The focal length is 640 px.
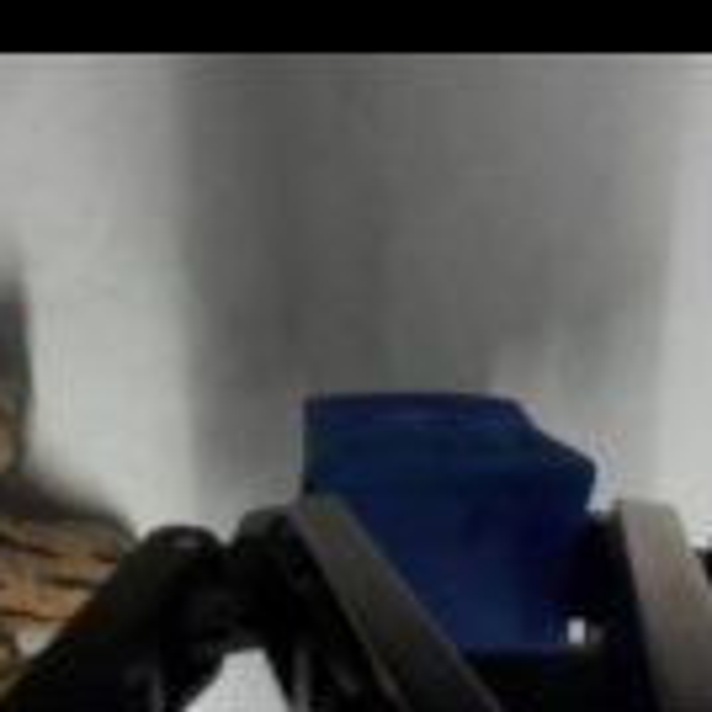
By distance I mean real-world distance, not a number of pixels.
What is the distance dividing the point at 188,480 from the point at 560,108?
157 mm

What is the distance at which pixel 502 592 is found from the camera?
0.427ft

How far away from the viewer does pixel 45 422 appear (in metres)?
0.19

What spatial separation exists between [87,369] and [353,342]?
8.3 cm

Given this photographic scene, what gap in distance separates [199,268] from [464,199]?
81 mm

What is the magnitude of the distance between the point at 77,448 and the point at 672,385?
0.19 m

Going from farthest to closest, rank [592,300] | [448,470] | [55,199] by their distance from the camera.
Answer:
[592,300] > [55,199] > [448,470]

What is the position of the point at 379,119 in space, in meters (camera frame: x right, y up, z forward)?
(0.006, 0.068, 0.191)

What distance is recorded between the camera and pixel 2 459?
0.18m

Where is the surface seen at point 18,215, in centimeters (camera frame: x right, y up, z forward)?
(-10.0, 4.2, 18.3)

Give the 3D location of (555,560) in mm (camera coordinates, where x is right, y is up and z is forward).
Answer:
(39, -41, 131)

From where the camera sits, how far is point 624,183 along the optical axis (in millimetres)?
201

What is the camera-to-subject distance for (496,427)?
148mm

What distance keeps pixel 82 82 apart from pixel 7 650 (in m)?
0.16

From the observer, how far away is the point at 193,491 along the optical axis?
20.1cm

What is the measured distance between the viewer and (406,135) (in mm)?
193

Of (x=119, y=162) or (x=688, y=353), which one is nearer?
(x=119, y=162)

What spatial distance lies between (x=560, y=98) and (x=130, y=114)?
12.3 cm

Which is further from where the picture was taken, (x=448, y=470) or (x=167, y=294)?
(x=167, y=294)

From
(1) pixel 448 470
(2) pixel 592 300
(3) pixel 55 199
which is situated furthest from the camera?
(2) pixel 592 300

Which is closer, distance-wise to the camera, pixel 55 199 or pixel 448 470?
pixel 448 470

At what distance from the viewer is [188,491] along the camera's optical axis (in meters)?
0.20

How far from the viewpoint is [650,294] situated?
0.21 m
